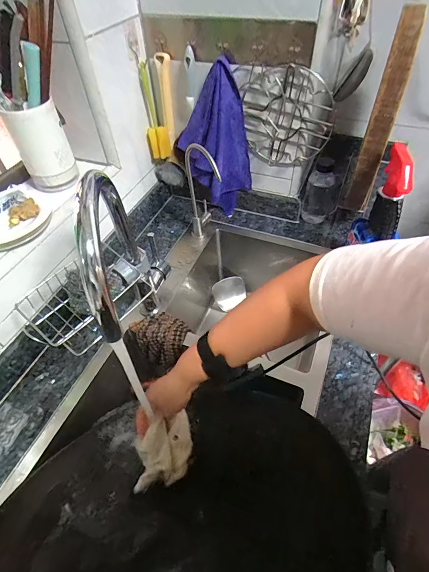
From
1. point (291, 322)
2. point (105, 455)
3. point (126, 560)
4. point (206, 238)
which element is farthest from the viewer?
point (206, 238)

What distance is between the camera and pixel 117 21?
608mm

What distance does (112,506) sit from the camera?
506 mm

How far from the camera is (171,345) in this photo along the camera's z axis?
0.631 metres

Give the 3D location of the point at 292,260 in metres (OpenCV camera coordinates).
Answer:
(0.261, -0.085, 1.069)

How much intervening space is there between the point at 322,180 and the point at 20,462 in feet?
2.716

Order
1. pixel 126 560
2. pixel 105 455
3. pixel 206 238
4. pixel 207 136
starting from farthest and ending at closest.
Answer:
pixel 206 238, pixel 207 136, pixel 105 455, pixel 126 560

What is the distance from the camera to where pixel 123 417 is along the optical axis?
58.5 cm

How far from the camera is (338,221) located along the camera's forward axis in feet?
2.785

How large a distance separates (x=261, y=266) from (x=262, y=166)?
0.395m

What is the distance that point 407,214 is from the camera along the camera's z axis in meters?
1.349

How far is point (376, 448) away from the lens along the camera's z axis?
1028mm

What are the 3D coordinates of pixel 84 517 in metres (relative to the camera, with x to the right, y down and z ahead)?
(-0.199, 0.352, 0.488)

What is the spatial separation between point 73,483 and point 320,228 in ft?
2.482

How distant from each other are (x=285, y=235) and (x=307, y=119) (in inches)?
10.41

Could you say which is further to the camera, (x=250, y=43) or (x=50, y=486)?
(x=250, y=43)

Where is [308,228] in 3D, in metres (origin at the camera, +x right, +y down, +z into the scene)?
(0.243, -0.150, 0.831)

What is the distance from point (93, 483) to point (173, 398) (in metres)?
0.209

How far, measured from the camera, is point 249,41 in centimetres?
61.4

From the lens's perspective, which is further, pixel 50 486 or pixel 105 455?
pixel 105 455

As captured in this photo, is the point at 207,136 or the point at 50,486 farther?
the point at 207,136

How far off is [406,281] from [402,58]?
0.482 m

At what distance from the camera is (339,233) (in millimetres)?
821
